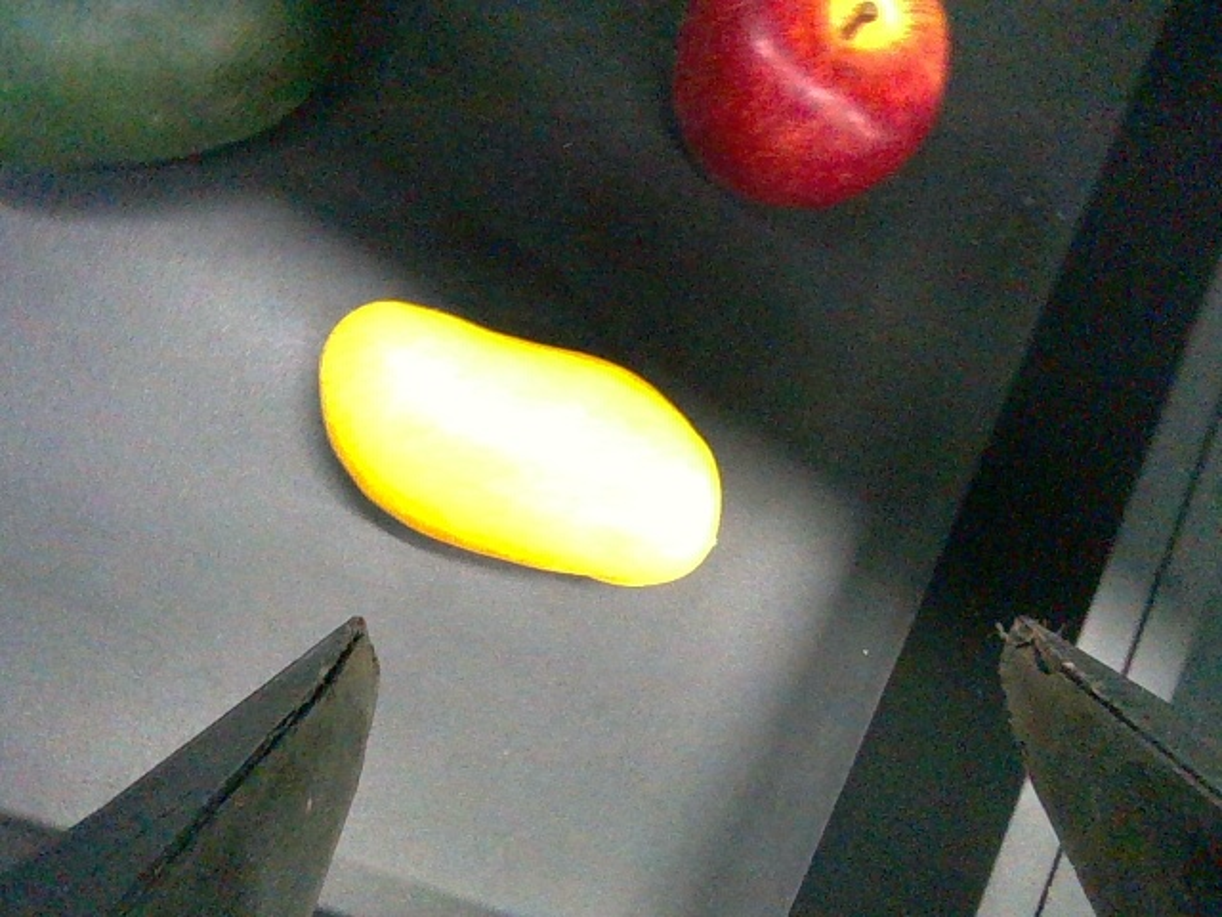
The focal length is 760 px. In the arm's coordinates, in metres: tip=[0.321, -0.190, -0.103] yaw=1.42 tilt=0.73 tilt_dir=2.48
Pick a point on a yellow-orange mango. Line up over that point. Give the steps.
Yellow-orange mango: pixel (518, 446)
Going straight down, the gripper lands at: (443, 580)
Gap right in the image ≈ 0.008 m
Gap up in the image ≈ 0.037 m
Image right, in the arm's axes = (cos(yaw), sin(yaw)) = (cos(1.42), sin(1.42)) = (0.150, 0.989)
Image up, in the arm's axes = (-sin(yaw), cos(yaw)) = (-0.989, 0.150)
Move = gap right × image right + gap up × image up = 0.008 × (0.150, 0.989) + 0.037 × (-0.989, 0.150) = (-0.035, 0.013) m
Goal = tip + move = (0.321, -0.190) + (-0.035, 0.013) = (0.286, -0.177) m
Distance to move = √((-0.035)² + 0.013²) = 0.037 m
Lined up before moving (within 0.02 m)? 0.037 ≥ 0.02, so no
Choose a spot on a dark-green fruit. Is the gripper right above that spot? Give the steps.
Dark-green fruit: pixel (134, 65)
Going straight down, the gripper lands at: (443, 580)
Gap right in the image ≈ -0.084 m
Gap up in the image ≈ 0.119 m
Image right, in the arm's axes = (cos(yaw), sin(yaw)) = (cos(1.42), sin(1.42)) = (0.150, 0.989)
Image up, in the arm's axes = (-sin(yaw), cos(yaw)) = (-0.989, 0.150)
Move = gap right × image right + gap up × image up = -0.084 × (0.150, 0.989) + 0.119 × (-0.989, 0.150) = (-0.130, -0.065) m
Goal = tip + move = (0.321, -0.190) + (-0.130, -0.065) = (0.191, -0.255) m
Distance to move = √((-0.130)² + (-0.065)²) = 0.145 m
Lined up (within 0.02 m)? 0.145 ≥ 0.02, so no
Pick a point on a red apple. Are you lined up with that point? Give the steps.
Red apple: pixel (812, 86)
Going straight down, the gripper lands at: (443, 580)
Gap right in the image ≈ 0.080 m
Gap up in the image ≈ 0.138 m
Image right, in the arm's axes = (cos(yaw), sin(yaw)) = (cos(1.42), sin(1.42)) = (0.150, 0.989)
Image up, in the arm's axes = (-sin(yaw), cos(yaw)) = (-0.989, 0.150)
Move = gap right × image right + gap up × image up = 0.080 × (0.150, 0.989) + 0.138 × (-0.989, 0.150) = (-0.124, 0.100) m
Goal = tip + move = (0.321, -0.190) + (-0.124, 0.100) = (0.197, -0.090) m
Distance to move = √((-0.124)² + 0.100²) = 0.159 m
Lined up (within 0.02 m)? 0.159 ≥ 0.02, so no
